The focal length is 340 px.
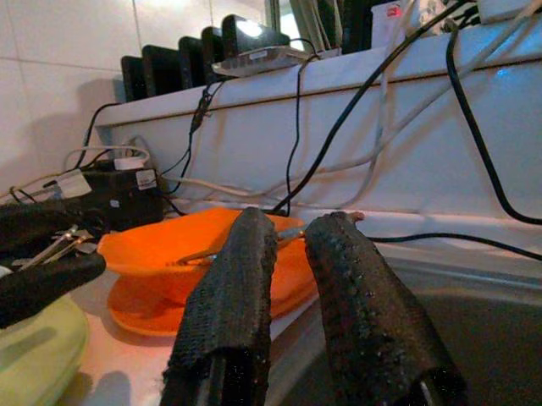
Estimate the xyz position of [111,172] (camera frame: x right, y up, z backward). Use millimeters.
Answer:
(-271, 44, -584)

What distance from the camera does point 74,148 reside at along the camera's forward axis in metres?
0.73

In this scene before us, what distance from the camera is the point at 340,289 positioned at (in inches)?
2.75

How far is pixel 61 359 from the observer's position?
23.4 centimetres

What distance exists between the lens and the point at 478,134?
0.926 ft

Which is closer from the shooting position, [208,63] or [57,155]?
[208,63]

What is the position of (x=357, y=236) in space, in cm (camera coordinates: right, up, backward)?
(2.1, -0.9, -8.2)

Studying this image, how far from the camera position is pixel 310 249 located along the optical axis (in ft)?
0.30

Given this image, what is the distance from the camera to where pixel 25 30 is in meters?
0.65

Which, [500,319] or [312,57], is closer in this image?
[500,319]

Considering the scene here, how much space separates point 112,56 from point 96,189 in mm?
362

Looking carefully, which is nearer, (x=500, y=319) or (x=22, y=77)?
(x=500, y=319)

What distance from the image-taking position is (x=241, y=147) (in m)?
0.53

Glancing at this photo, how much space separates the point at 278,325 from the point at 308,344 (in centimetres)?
3.5

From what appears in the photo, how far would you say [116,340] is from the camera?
273 mm

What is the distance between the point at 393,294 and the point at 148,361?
0.768 feet

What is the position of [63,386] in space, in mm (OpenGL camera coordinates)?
(-127, -117, -211)

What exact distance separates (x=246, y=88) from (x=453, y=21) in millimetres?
266

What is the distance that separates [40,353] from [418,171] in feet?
1.27

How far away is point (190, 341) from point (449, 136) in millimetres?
366

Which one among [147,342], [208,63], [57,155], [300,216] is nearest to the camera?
[147,342]

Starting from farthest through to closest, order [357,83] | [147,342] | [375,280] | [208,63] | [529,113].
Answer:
[208,63], [357,83], [529,113], [147,342], [375,280]

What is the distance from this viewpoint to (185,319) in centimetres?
6.5
